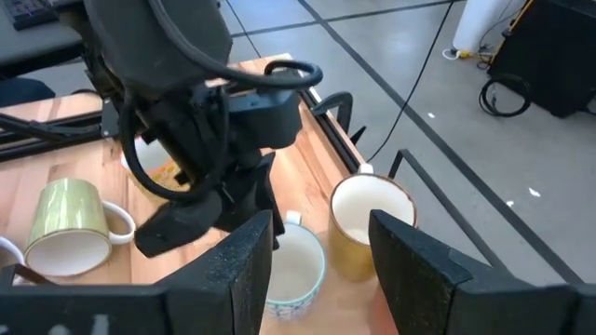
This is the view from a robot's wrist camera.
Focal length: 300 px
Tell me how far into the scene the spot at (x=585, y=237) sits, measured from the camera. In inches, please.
57.2

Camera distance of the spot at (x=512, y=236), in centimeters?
145.2

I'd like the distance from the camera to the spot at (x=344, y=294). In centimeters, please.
38.5

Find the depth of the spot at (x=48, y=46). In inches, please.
29.3

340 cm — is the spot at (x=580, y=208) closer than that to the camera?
yes

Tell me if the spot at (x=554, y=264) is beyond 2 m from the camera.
no

